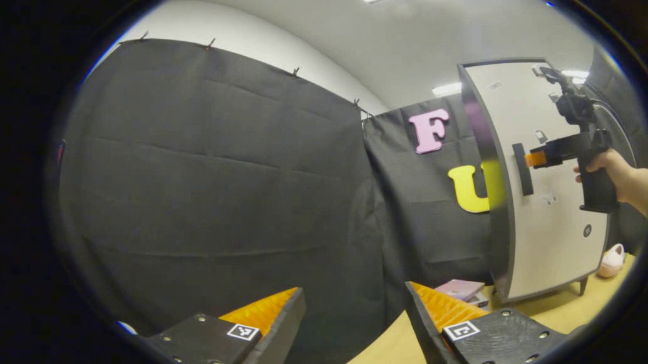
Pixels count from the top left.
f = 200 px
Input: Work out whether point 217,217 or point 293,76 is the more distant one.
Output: Point 293,76
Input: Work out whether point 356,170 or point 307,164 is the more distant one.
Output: Point 356,170
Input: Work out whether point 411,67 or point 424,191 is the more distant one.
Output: Point 411,67
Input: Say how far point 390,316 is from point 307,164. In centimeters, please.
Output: 117.6 cm
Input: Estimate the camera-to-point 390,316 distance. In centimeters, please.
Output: 95.3 cm
